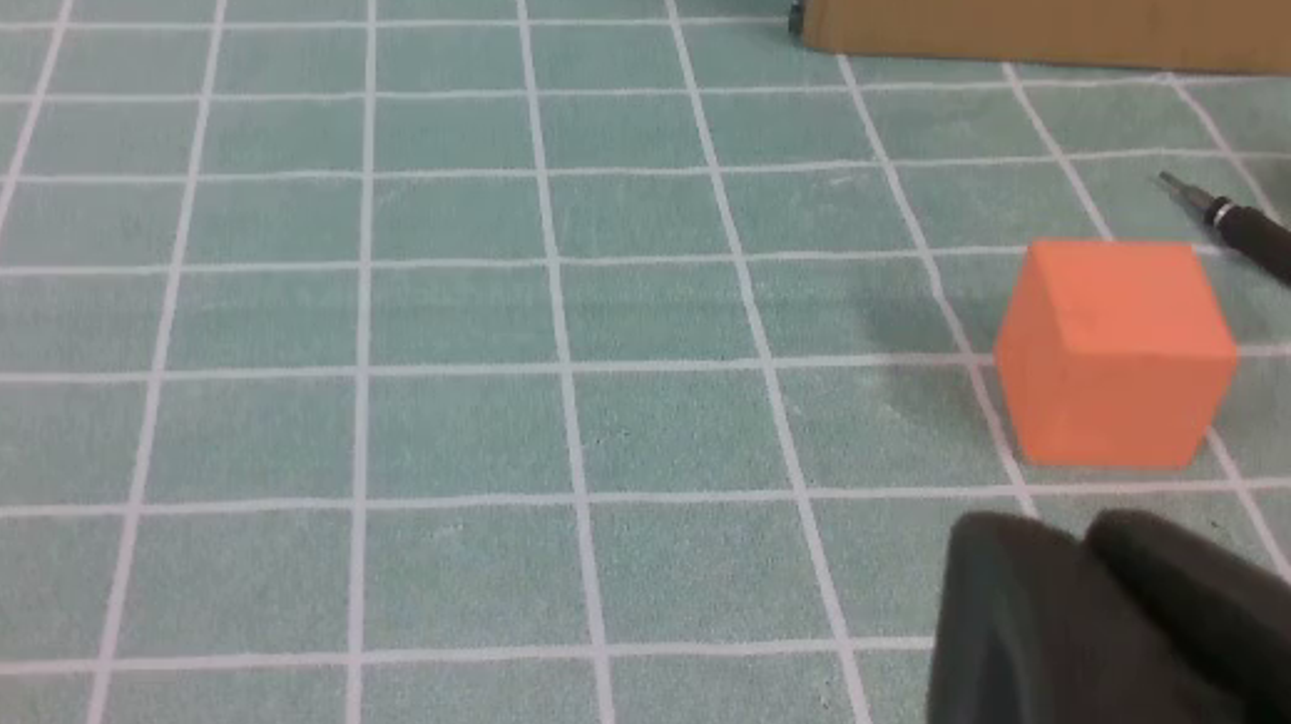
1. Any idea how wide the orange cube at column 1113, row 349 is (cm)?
5.5 cm
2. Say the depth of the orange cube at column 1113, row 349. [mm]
318 mm
